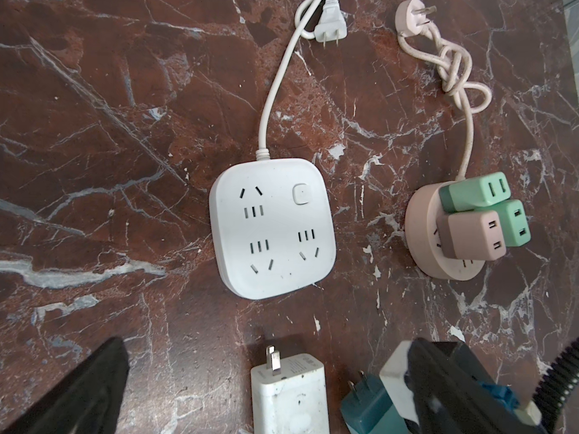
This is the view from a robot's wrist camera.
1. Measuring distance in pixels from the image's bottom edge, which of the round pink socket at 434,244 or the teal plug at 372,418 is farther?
the round pink socket
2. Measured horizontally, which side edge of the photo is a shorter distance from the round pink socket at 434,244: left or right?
right
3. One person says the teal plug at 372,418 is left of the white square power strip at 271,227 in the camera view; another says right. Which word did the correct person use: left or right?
right
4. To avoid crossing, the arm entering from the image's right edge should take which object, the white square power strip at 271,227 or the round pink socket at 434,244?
the round pink socket
